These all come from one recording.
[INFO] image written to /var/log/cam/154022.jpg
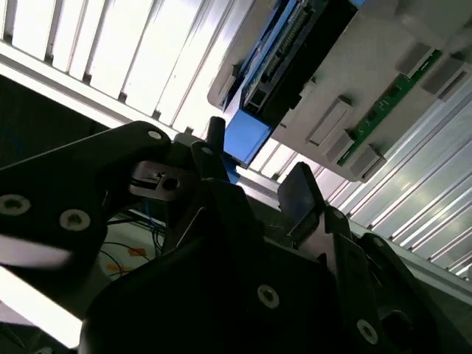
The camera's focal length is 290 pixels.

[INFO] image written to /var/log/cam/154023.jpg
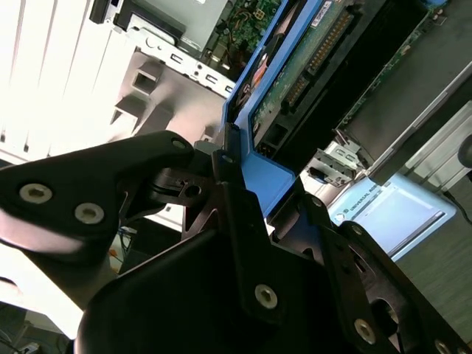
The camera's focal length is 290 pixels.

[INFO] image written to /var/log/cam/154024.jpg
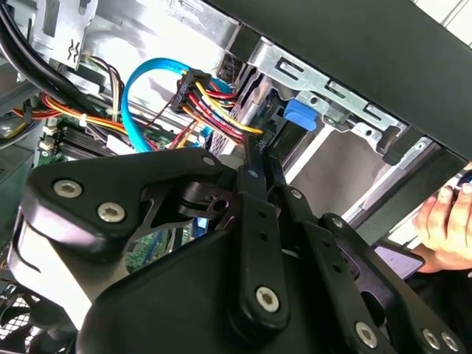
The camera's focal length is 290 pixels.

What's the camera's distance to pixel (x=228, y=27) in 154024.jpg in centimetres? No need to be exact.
Roughly 11 centimeters
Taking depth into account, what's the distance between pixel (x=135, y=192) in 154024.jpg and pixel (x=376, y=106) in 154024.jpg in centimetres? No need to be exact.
Roughly 11 centimeters
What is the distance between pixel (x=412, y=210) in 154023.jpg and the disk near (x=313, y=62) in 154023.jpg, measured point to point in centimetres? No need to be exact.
Roughly 54 centimeters
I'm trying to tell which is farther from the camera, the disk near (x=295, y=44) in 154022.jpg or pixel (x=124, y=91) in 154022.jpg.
Pixel (x=124, y=91) in 154022.jpg
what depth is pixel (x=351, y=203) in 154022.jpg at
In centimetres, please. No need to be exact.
Roughly 38 centimeters
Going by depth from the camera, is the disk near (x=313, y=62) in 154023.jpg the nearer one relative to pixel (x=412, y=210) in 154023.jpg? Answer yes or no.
Yes
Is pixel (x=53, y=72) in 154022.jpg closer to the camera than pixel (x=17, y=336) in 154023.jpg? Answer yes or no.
Yes
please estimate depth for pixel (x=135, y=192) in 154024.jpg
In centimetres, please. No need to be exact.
Roughly 8 centimeters
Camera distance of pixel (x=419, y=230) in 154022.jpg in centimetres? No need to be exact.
Roughly 40 centimeters
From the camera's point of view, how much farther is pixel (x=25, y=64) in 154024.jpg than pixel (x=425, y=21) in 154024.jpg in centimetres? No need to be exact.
Roughly 6 centimeters
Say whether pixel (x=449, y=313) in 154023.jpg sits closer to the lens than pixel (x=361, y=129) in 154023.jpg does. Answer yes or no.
No
